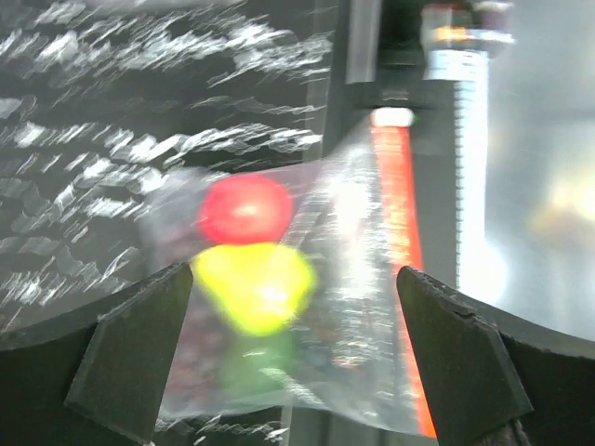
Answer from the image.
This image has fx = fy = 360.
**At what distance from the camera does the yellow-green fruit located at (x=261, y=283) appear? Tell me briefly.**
273 millimetres.

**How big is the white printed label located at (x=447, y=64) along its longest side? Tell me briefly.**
Roughly 58 millimetres.

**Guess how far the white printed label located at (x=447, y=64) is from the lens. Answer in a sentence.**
It's 396 millimetres away.

